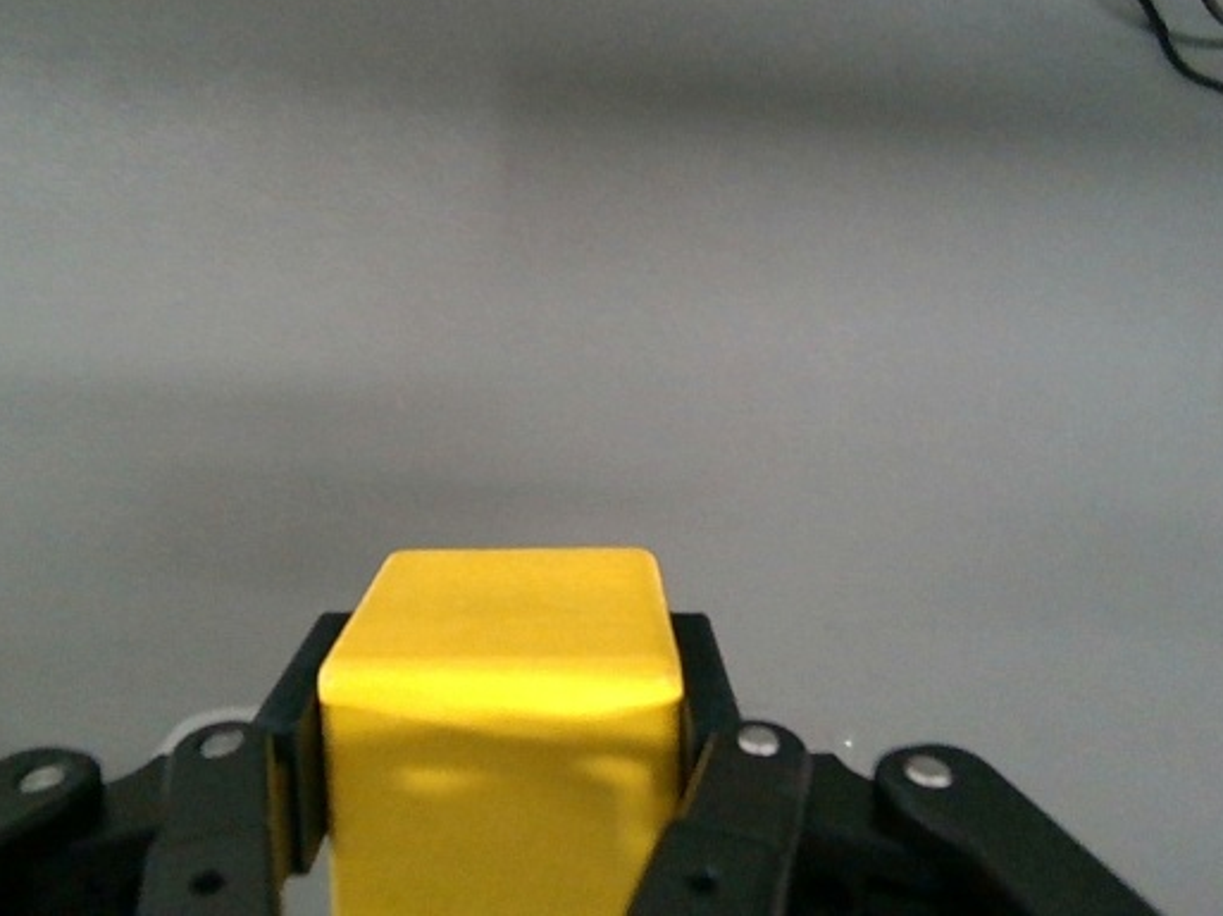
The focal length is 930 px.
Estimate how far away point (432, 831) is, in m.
0.123
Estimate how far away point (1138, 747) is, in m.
0.484
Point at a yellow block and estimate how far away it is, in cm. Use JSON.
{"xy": [497, 683], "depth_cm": 12.1}
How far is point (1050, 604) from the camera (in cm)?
47.4
